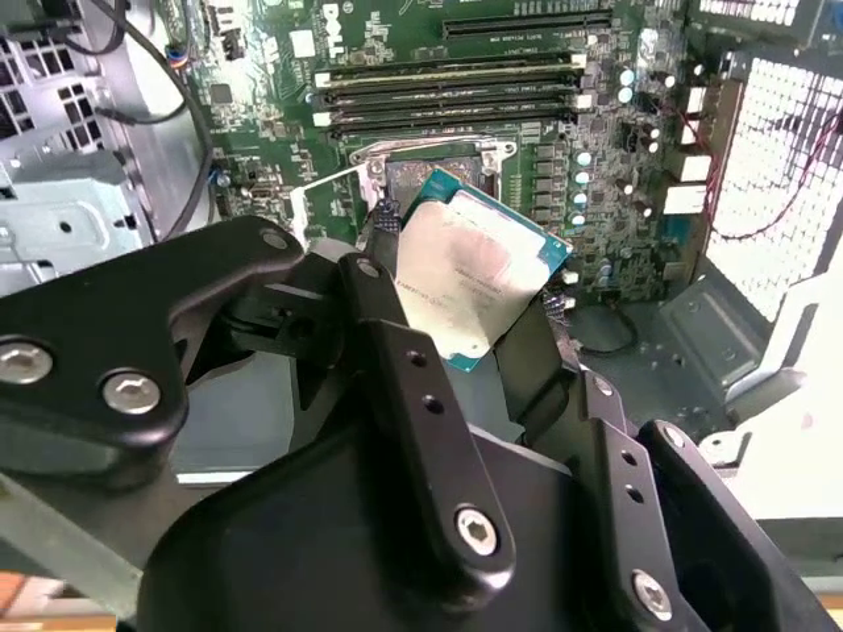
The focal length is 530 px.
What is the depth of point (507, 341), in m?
0.153
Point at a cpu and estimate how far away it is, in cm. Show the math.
Pixel: (473, 271)
Endpoints: (399, 235), (522, 311)
Size in pixels = √((522 - 399)² + (311 - 235)²) = 145 px
True size ≈ 4.0 cm
Depth = focal length · true size / size in pixels = 530 · 4.0 / 145 = 14.6 cm
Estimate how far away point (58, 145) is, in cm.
28.6
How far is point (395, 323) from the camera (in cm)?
9.6
